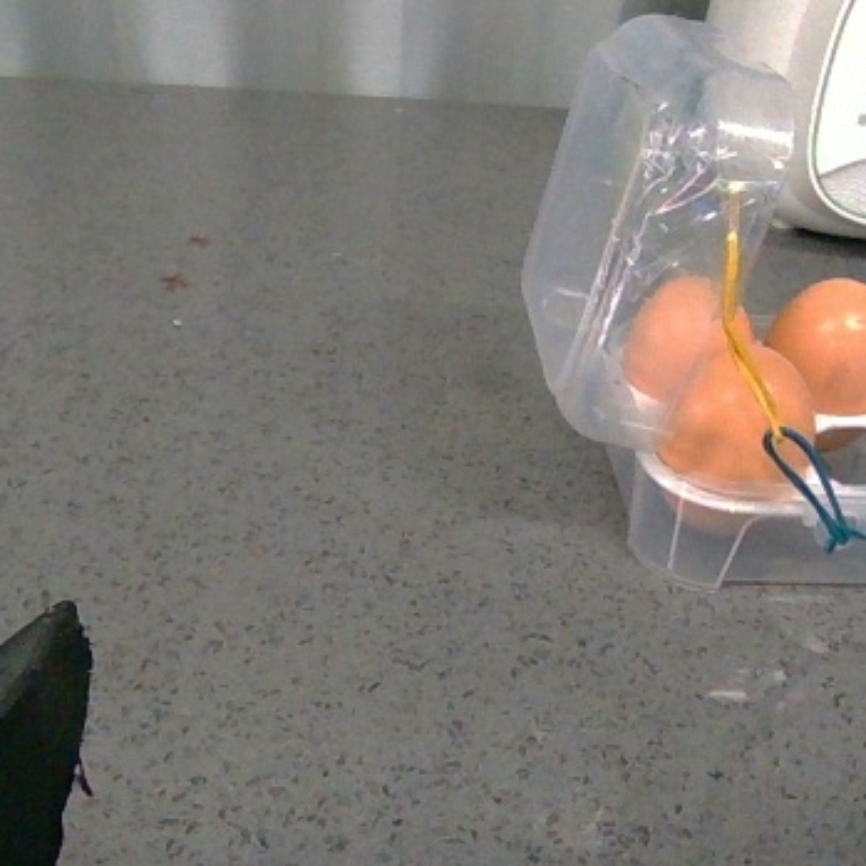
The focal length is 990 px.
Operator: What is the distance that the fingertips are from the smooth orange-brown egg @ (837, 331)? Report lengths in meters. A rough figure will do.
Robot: around 0.23 m
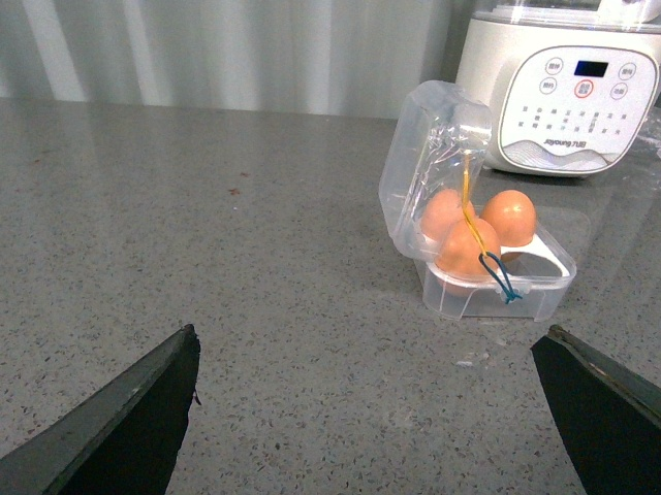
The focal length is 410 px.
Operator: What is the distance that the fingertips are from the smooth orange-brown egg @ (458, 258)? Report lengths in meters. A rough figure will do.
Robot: around 0.17 m
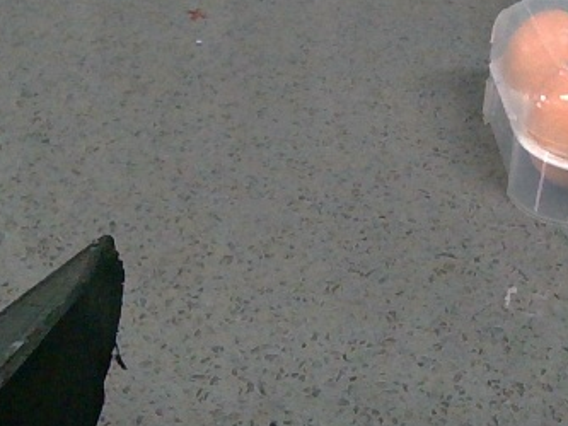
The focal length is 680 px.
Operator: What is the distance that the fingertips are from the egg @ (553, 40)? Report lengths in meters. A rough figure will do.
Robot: around 0.21 m
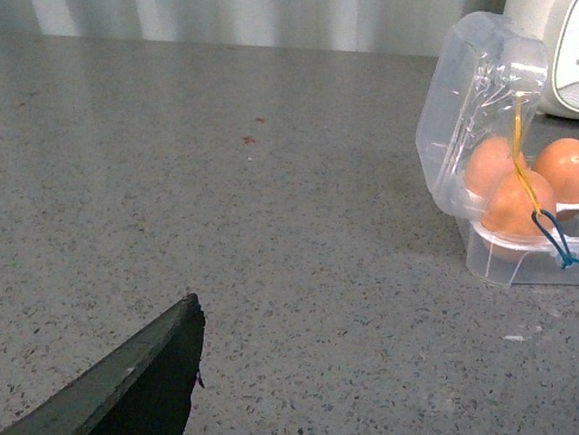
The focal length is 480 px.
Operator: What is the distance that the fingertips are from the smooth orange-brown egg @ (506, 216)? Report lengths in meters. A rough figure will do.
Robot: around 0.18 m
